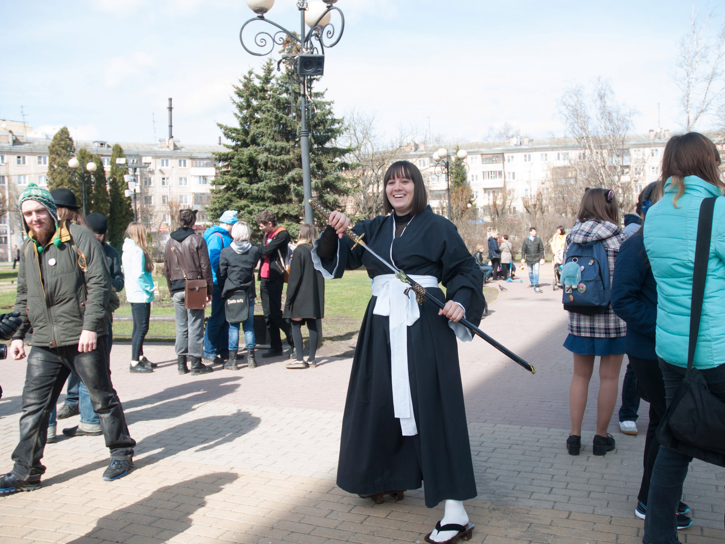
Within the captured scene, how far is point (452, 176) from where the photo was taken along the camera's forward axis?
2470 inches

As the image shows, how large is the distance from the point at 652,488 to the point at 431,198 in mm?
52504

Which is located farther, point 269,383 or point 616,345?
point 269,383

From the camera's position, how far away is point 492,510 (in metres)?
3.55

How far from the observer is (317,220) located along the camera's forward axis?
33681 millimetres

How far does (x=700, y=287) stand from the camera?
2.57 metres

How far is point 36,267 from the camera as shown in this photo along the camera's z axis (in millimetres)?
4181

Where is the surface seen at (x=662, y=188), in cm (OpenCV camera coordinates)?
(157, -44, 311)

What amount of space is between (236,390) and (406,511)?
369 centimetres

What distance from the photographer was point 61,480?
14.4 feet

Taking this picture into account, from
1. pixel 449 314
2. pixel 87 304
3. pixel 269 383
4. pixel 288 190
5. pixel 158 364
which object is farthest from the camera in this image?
pixel 288 190

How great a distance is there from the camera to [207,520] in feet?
11.8

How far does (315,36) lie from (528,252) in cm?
1082

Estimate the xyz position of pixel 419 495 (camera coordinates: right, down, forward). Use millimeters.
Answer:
(369, 1440, 3885)

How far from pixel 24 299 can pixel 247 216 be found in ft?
91.0

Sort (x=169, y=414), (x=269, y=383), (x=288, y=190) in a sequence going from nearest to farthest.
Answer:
1. (x=169, y=414)
2. (x=269, y=383)
3. (x=288, y=190)

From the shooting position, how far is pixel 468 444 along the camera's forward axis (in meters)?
3.30

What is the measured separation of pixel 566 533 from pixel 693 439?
1.00m

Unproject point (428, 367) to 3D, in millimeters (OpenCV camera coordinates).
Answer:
(366, 530, 3329)

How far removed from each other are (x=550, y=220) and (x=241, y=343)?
111ft

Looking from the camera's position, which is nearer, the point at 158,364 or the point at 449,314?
the point at 449,314

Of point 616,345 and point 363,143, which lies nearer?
point 616,345

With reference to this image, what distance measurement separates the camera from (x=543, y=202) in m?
50.1
